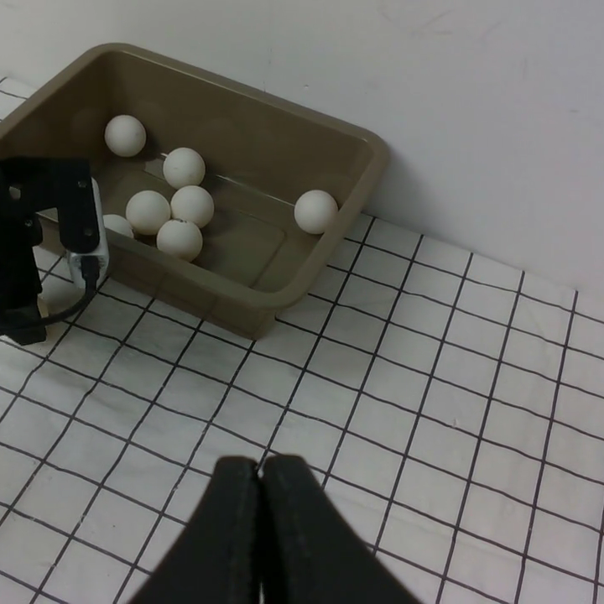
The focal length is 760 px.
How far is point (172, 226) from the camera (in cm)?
65.8
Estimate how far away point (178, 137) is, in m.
0.749
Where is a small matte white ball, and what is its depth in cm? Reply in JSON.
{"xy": [183, 164], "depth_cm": 70.8}
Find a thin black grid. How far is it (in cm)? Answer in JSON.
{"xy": [236, 342], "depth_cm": 62.8}
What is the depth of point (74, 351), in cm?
61.3
